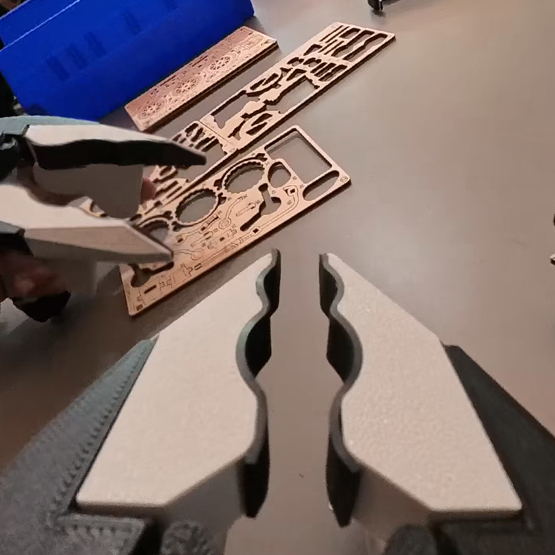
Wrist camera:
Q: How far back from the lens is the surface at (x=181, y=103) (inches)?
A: 18.1 inches
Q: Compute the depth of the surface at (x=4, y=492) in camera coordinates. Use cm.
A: 6.6 centimeters
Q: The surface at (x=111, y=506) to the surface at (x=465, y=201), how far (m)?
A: 0.225 meters
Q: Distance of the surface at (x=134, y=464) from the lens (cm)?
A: 6.9 centimeters
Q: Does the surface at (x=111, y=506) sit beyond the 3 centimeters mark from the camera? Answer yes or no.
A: Yes
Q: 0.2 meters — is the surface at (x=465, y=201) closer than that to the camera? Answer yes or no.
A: No
